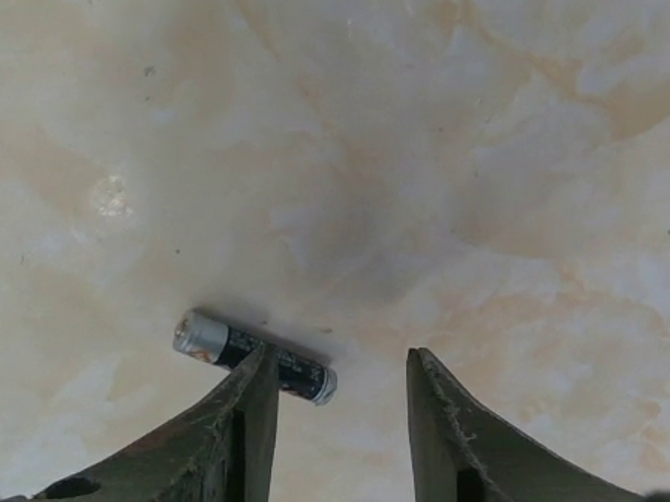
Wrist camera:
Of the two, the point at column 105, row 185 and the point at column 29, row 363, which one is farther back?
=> the point at column 29, row 363
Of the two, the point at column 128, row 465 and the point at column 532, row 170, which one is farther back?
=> the point at column 532, row 170
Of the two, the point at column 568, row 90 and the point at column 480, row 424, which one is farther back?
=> the point at column 568, row 90
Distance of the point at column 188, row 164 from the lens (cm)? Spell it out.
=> thirteen centimetres
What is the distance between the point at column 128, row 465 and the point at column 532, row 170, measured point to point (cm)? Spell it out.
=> eleven centimetres
